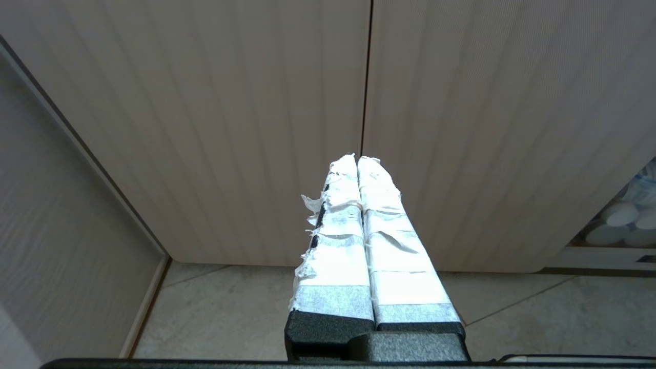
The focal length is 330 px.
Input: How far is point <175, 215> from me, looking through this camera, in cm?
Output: 65.8 cm
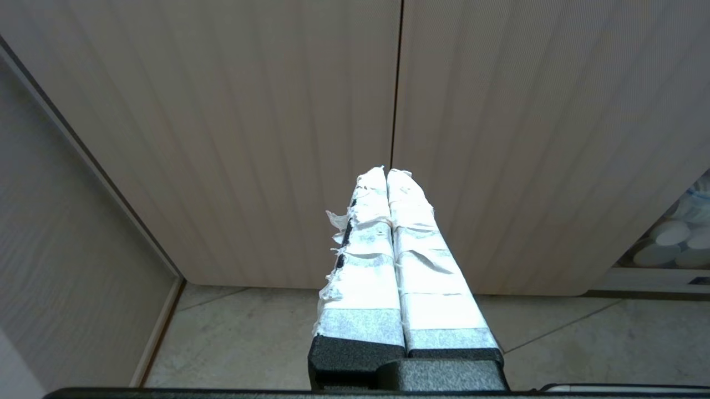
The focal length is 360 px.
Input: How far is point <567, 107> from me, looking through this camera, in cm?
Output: 42.4 cm
